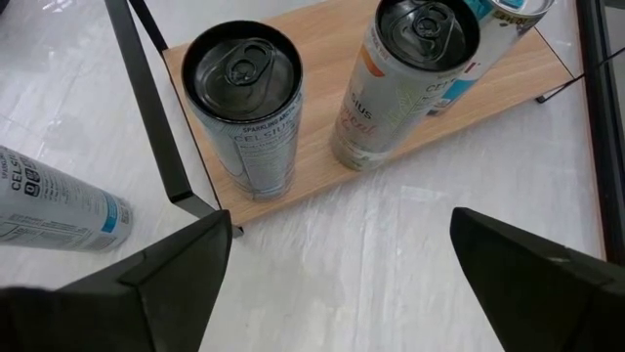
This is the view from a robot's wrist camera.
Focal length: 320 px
Input: To push the dark-topped can at (422, 35) aside, should the gripper travel along the right or left part of the frame?
A: right
B: left
Output: A: right
Input: If a sheet were pulled sideways across the picture so it covered the black-topped silver can at (241, 65) before the dark-topped can at (422, 35), which side would it come from, left or right?
A: right
B: left
Output: B: left
